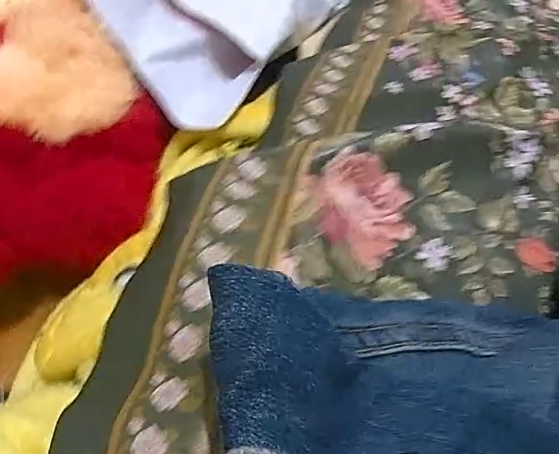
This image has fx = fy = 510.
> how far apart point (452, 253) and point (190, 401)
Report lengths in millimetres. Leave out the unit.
136
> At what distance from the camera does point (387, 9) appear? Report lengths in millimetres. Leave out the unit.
374
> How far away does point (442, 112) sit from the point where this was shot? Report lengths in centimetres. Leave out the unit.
29.6
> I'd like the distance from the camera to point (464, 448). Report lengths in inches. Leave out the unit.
5.3
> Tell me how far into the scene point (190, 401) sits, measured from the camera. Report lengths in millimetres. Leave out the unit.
143
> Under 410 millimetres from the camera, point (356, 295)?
Yes
